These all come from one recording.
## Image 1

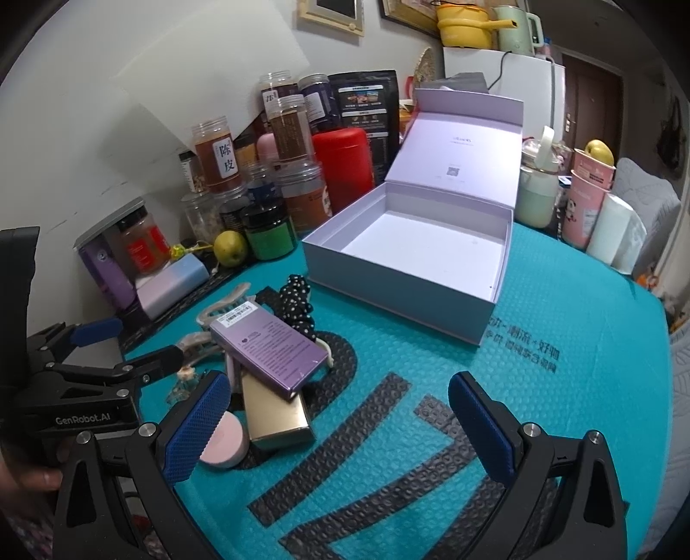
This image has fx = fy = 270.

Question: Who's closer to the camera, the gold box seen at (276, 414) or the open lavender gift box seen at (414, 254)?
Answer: The gold box is in front.

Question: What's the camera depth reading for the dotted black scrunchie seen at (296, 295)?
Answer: The depth is 10.2in.

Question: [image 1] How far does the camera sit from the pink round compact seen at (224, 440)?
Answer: 6.9in or so.

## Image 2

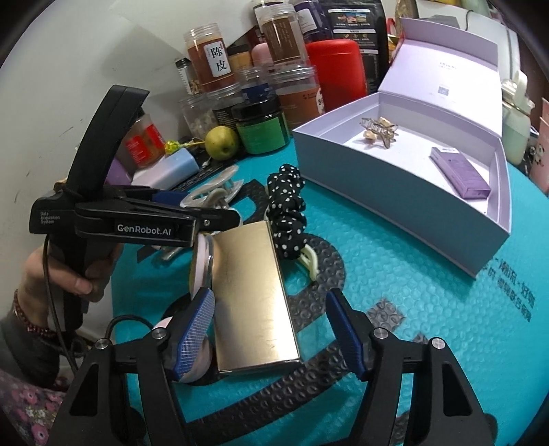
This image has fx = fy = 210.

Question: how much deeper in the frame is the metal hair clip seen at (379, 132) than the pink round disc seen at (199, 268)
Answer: Around 3.9in deeper.

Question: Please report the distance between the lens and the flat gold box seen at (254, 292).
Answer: Close to 5.0in.

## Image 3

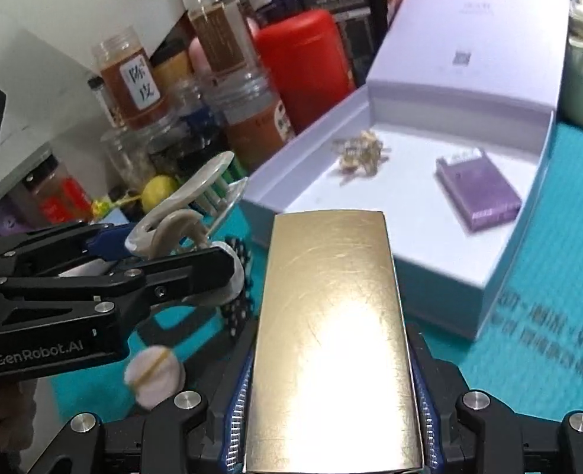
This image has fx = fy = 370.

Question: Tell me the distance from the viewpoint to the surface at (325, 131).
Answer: It's roughly 14.7in from the lens.

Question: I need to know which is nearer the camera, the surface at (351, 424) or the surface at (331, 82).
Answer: It looks like the surface at (351, 424) is nearer.

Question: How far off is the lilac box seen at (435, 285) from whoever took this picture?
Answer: 8.0in or so.

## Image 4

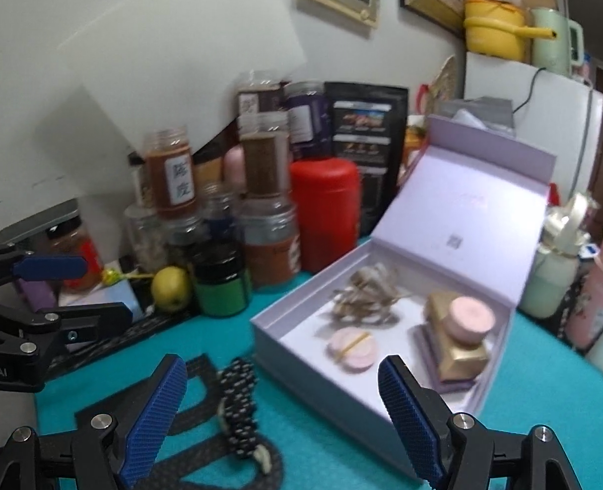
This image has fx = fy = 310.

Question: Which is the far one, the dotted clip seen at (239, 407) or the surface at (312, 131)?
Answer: the surface at (312, 131)

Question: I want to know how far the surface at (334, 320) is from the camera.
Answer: I'd estimate 14.2in.

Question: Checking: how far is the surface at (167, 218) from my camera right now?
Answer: I'd say 14.3in.

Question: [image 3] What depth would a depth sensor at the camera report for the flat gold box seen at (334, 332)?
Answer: The depth is 4.0in.

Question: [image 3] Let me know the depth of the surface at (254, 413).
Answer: 3.4in.

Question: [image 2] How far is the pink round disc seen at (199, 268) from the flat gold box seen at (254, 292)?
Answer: Best guess: 1.5in.

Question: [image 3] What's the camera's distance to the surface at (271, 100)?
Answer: Approximately 15.2in.

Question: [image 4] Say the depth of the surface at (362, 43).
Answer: 23.8in.

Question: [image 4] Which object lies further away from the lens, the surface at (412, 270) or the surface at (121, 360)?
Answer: The surface at (412, 270) lies farther out.

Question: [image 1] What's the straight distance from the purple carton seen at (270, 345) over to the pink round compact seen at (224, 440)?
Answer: It comes to 3.5in.

